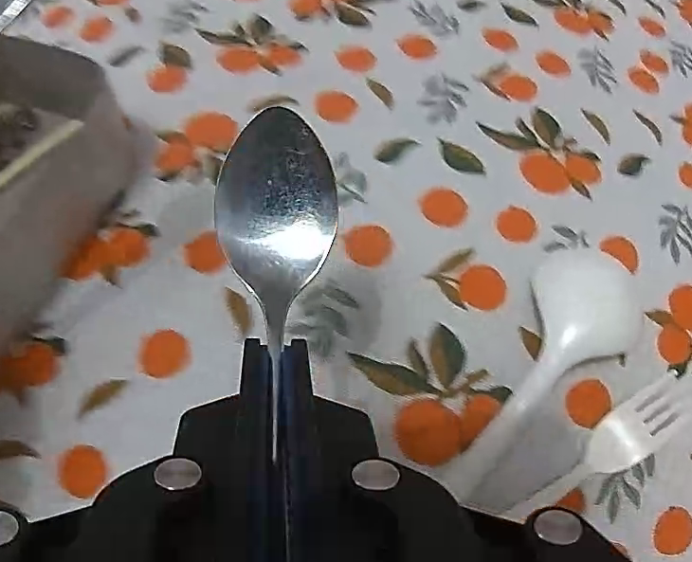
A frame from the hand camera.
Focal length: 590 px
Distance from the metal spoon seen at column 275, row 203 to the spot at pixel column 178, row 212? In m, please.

0.130 m

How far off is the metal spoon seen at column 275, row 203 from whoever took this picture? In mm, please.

137 mm

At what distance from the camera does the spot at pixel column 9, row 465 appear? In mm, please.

193 mm

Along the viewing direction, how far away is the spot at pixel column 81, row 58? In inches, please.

8.9 in

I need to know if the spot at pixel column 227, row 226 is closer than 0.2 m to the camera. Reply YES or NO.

YES

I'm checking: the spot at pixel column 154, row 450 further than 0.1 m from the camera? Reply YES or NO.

YES

